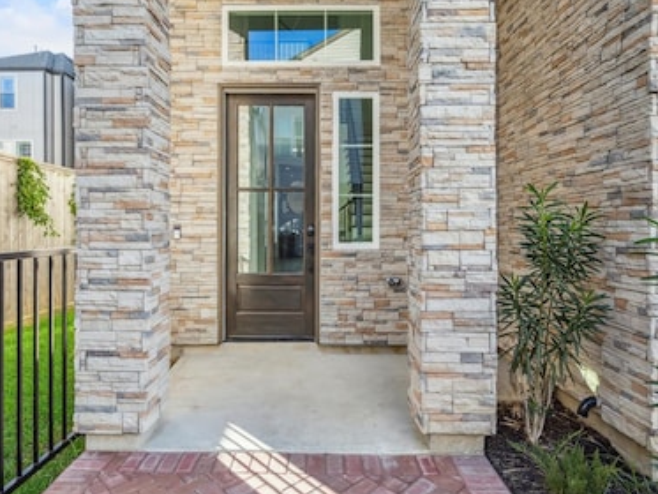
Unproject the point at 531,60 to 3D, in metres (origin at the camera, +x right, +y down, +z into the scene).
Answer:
(1.51, -1.40, 3.43)

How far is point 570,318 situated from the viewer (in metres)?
2.52

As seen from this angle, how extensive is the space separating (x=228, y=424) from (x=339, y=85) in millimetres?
3002

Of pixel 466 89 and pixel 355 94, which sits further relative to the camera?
pixel 355 94

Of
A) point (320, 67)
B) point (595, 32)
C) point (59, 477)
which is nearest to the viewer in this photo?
point (59, 477)

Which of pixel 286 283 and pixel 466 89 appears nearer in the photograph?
pixel 466 89

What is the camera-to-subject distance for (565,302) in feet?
8.32

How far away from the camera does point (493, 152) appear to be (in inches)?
92.4

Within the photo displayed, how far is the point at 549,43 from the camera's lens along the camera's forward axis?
10.3 feet

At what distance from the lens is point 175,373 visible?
3527 millimetres

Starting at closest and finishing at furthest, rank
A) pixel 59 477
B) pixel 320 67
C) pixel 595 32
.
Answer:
1. pixel 59 477
2. pixel 595 32
3. pixel 320 67

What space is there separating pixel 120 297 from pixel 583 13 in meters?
3.07

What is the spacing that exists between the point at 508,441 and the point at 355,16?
12.0 ft

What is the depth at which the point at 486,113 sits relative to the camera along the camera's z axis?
2.34m

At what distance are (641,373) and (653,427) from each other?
0.24 metres

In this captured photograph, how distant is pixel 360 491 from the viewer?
2091mm

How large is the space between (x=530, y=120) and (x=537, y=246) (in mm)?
1372

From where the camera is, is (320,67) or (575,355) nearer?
(575,355)

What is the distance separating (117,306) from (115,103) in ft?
3.43

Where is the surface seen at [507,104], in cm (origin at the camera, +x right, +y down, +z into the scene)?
(153, -124, 396)

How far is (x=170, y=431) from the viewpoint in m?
2.58

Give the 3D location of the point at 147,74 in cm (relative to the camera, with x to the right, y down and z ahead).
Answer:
(-95, -90, 235)

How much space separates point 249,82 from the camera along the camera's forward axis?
420cm
